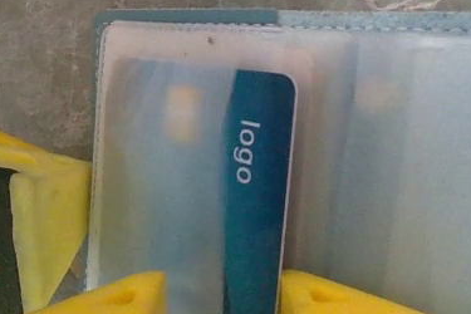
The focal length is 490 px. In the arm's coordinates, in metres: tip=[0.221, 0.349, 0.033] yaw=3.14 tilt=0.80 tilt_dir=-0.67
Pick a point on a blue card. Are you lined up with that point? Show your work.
Blue card: pixel (256, 190)
Where the gripper would land if lowered straight down: (244, 284)
Offset right in the image ≈ 0.004 m
Offset up in the image ≈ 0.019 m
Image right, in the arm's axes = (cos(yaw), sin(yaw)) = (cos(3.14), sin(3.14)) = (-1.000, 0.002)
Image up, in the arm's axes = (-sin(yaw), cos(yaw)) = (-0.002, -1.000)
Move = offset right × image right + offset up × image up = 0.004 × (-1.000, 0.002) + 0.019 × (-0.002, -1.000) = (-0.004, -0.019) m
New position = tip + move = (0.221, 0.349) + (-0.004, -0.019) = (0.217, 0.330) m
Length of the move = √((-0.004)² + (-0.019)²) = 0.019 m
Lined up (within 0.02 m)? 0.019 < 0.02, so yes
